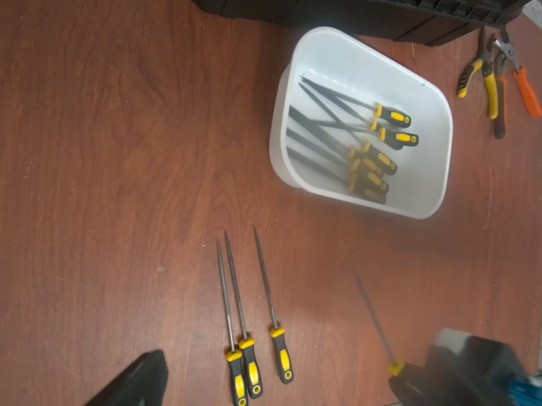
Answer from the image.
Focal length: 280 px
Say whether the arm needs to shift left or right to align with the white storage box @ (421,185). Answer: I'm going with right.
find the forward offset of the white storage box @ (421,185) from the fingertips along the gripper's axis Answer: 299 millimeters forward.
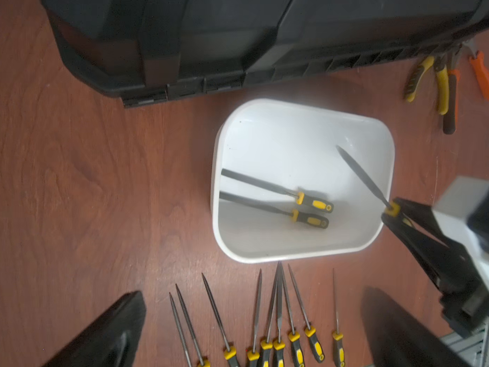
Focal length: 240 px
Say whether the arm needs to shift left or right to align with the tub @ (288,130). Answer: I'm going with right.
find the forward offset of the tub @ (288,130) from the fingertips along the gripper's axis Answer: 246 millimeters forward.
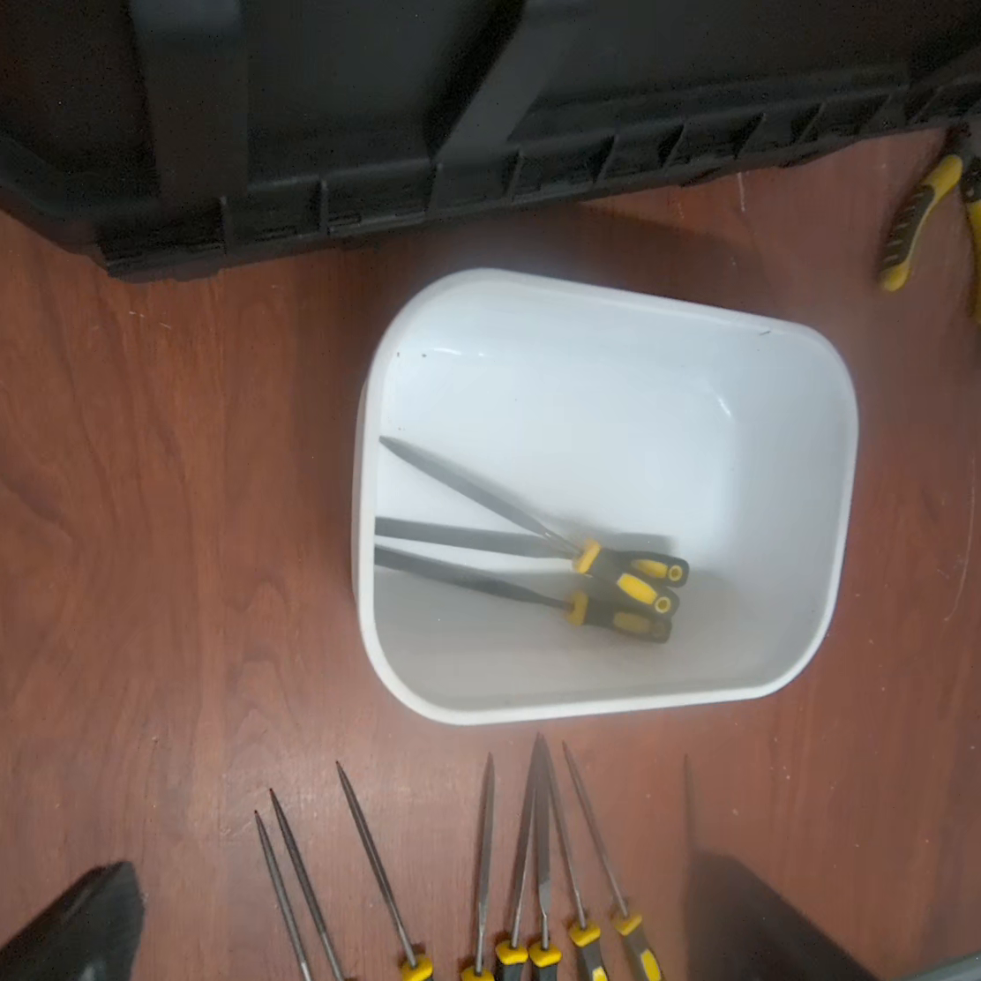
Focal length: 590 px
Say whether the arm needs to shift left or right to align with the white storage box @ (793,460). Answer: I'm going with right.
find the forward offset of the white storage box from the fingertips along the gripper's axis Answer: 232 millimeters forward.
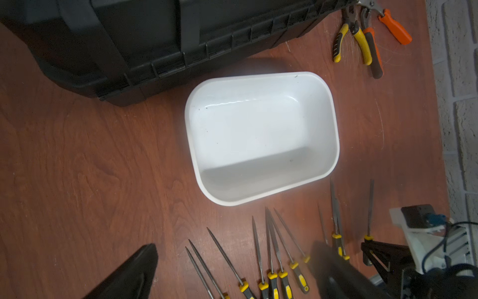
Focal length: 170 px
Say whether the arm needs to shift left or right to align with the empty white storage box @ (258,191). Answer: I'm going with right.
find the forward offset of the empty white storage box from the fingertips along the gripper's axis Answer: 138 millimeters forward.
